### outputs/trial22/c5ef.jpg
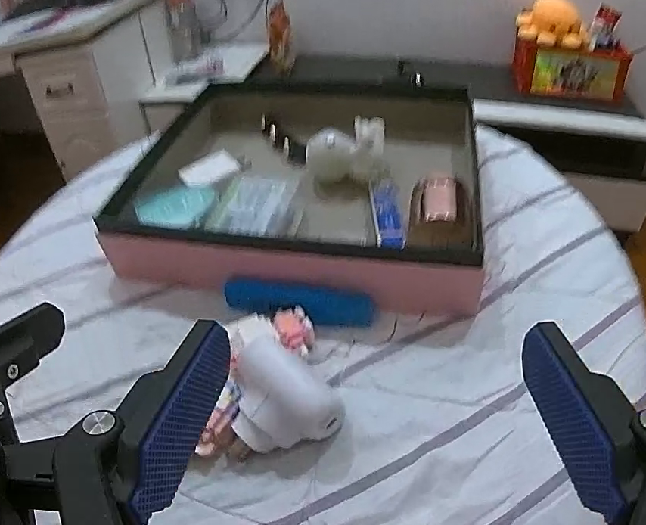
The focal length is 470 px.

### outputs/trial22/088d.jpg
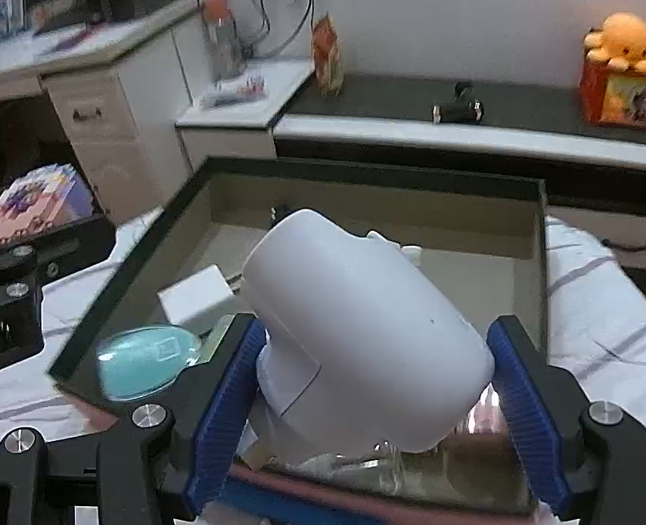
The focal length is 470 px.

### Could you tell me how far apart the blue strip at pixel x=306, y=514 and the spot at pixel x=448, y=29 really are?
1.259 m.

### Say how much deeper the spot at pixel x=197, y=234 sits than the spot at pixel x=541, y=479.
0.315 m.

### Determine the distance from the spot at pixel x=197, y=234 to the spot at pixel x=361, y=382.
0.323 m.

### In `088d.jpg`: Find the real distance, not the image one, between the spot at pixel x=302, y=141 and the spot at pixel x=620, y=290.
0.939 m.

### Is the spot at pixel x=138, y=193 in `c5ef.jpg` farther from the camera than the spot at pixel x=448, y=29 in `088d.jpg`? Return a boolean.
False

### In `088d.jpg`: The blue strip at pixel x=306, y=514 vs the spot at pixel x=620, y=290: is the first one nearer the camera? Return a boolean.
True

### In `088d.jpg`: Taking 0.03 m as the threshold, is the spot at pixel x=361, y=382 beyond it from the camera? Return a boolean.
True

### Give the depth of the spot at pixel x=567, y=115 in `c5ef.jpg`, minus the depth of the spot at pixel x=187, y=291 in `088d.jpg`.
0.739 m.

